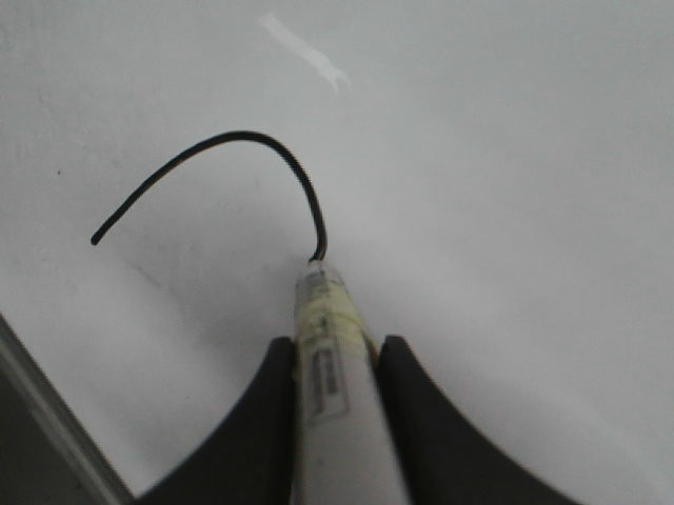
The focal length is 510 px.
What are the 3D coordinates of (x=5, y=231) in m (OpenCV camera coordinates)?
(-0.140, -0.004, 0.216)

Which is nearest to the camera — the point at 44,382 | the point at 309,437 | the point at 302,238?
the point at 309,437

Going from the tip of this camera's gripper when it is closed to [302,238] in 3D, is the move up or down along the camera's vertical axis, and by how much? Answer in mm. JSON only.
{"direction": "up", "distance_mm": 33}

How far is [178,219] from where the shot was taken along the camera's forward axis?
200mm

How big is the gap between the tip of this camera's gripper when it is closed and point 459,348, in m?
0.075

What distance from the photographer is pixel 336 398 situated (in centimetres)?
8.8

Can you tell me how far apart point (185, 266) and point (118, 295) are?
29 millimetres

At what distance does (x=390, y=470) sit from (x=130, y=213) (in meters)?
0.166

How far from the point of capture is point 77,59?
201mm

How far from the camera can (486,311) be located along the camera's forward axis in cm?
17.8

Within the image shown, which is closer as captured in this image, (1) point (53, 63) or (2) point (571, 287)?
(2) point (571, 287)

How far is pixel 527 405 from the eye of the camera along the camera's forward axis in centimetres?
17.7

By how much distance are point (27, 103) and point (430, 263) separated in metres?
0.170

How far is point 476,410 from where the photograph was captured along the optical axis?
0.180 m

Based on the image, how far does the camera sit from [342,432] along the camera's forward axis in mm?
78

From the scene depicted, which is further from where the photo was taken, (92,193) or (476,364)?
(92,193)

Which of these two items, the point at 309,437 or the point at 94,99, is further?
the point at 94,99

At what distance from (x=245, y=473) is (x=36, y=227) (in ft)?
0.608

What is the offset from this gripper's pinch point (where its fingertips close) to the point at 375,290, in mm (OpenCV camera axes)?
(12, -14, 68)

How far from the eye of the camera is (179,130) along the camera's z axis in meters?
0.197

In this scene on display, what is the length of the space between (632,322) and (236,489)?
0.493 feet

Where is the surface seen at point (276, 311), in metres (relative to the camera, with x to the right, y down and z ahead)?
(-0.025, 0.027, 0.195)

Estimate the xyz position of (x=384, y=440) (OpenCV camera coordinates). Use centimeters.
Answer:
(0.6, 2.9, 7.7)

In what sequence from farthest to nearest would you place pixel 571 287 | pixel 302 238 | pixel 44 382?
pixel 44 382
pixel 302 238
pixel 571 287

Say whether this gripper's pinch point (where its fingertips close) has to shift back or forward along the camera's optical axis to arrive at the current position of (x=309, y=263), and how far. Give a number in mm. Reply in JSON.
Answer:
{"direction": "forward", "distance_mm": 73}

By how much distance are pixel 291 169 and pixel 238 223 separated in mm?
29

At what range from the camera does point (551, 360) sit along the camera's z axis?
0.175m
